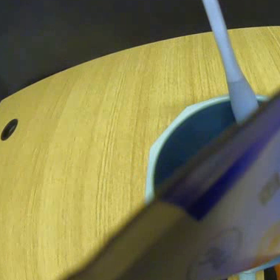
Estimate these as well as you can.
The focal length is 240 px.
Give me the depth of the wooden desktop located at (66, 190). (Unit: cm) Answer in a sentence.
It's roughly 39.1 cm from the lens.
Which is more close to camera, point (118, 59) or point (256, 86)? Answer in a sentence.
Point (256, 86) is closest.
Guess how far the light blue cup located at (174, 149) is from the lens. (Unit: cm) Answer in a sentence.
It's about 13.2 cm away.
what is distance of point (190, 146) to the camera
(Unit: cm) Tell me briefly.
Looks like 13.7 cm.
Let me know the depth of point (120, 26). (Unit: cm) Tell me briefly.
Looks like 44.9 cm.
I'd like the distance from the camera to point (76, 242). (Unit: cm) Tell me briefly.
Looks like 32.9 cm.
